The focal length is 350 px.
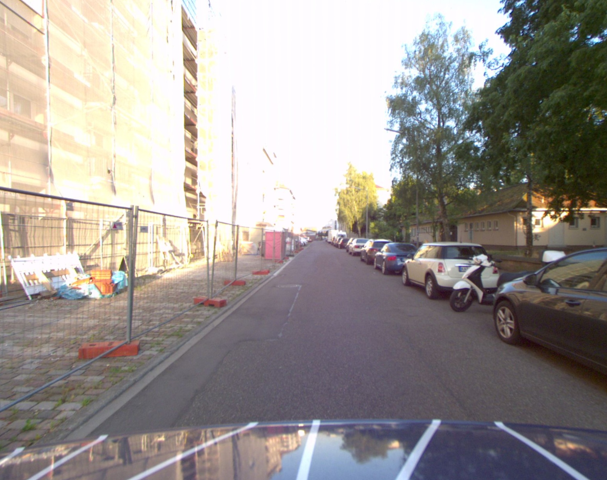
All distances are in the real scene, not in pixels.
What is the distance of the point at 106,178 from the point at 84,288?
5.15 m

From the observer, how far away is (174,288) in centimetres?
1152

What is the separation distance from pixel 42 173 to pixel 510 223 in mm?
28912

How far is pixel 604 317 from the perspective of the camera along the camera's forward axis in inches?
127

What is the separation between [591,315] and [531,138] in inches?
241

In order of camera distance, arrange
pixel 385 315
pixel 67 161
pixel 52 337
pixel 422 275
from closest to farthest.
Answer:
pixel 52 337
pixel 385 315
pixel 422 275
pixel 67 161

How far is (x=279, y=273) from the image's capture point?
16.9m

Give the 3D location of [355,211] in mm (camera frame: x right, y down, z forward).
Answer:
(10509, -5564, 69313)

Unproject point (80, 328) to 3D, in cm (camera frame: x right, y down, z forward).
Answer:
(-413, 165, 677)

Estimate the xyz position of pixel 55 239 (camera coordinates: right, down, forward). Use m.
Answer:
(-8.26, 0.00, 12.24)

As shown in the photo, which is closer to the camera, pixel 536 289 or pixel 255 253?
pixel 536 289

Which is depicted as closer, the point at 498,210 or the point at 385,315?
the point at 385,315

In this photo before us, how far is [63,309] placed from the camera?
8324 mm

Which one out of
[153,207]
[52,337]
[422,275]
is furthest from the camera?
[153,207]

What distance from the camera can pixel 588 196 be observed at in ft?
39.3

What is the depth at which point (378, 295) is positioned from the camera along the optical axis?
9880 millimetres

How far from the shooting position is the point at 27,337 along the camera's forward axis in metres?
6.12

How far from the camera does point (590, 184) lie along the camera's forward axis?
10.0 metres

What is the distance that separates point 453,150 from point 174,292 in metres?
9.79

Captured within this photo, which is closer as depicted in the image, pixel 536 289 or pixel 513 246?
pixel 536 289

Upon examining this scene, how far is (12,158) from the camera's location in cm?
1062

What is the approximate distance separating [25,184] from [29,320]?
5.79m

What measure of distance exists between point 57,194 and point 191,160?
1107 centimetres
